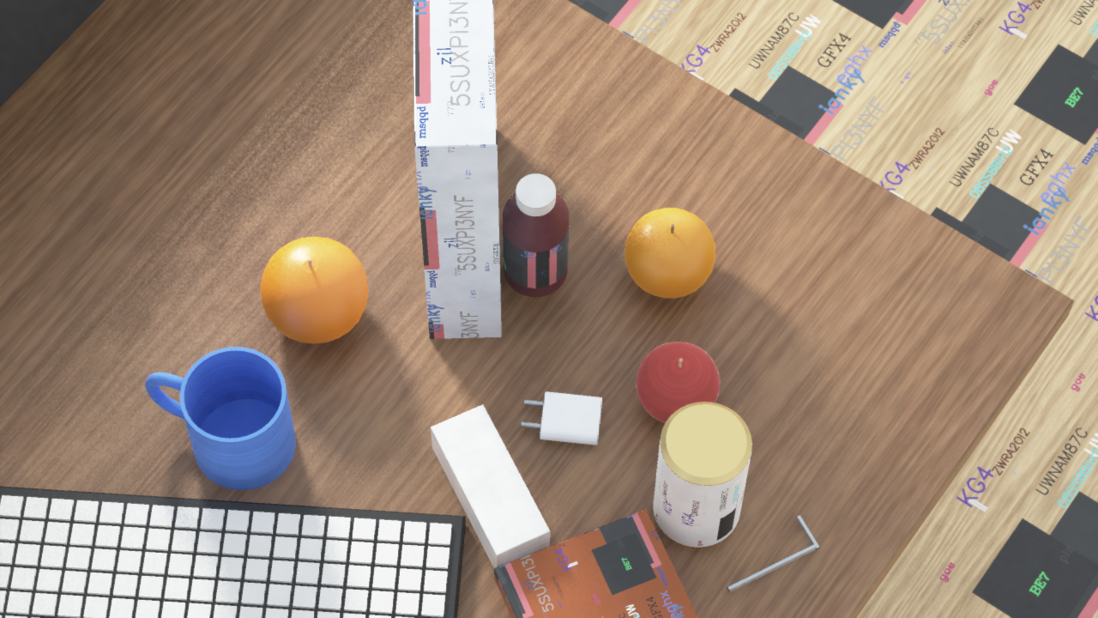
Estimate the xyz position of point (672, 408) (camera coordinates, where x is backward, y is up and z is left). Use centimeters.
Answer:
(-187.6, -7.5, -9.3)

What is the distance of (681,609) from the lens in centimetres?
182.1

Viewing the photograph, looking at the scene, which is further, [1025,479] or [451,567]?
[1025,479]

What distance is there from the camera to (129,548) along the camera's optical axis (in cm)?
185.0

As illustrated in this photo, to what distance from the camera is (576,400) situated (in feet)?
6.273

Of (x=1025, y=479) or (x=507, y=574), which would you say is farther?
(x=1025, y=479)

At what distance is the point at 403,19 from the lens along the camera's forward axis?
6.875ft

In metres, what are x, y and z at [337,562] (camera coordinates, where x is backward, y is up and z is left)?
(-1.847, -0.188, 0.157)

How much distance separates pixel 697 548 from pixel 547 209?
0.917 feet

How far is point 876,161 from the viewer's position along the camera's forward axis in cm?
305.5

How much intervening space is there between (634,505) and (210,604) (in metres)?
0.326

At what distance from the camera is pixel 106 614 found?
1.827 meters

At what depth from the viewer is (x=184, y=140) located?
2037mm

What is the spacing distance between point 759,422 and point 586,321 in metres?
0.160

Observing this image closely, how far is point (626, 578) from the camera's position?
6.012ft

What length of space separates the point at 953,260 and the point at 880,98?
1136 millimetres

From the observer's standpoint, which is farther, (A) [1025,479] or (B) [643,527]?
(A) [1025,479]
